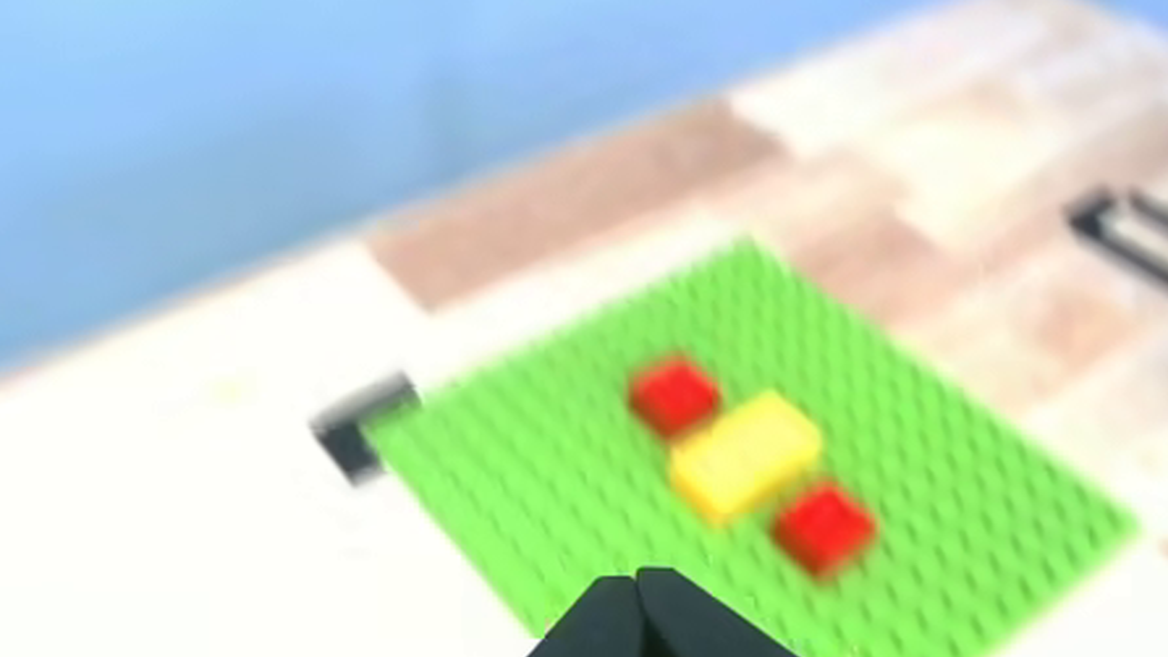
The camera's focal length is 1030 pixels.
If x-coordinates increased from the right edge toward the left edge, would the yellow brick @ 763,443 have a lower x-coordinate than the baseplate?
yes
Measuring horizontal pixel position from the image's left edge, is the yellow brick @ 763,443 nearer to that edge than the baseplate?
no
